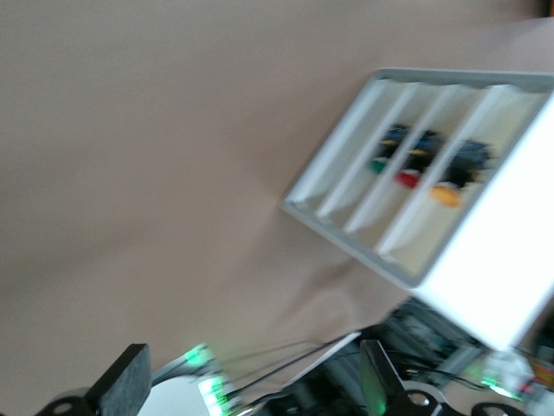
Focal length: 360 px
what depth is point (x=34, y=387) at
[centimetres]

51.3 centimetres

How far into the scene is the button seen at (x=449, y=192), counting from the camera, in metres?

0.416 metres

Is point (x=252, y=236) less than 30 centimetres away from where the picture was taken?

no

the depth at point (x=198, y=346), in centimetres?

63.8 centimetres

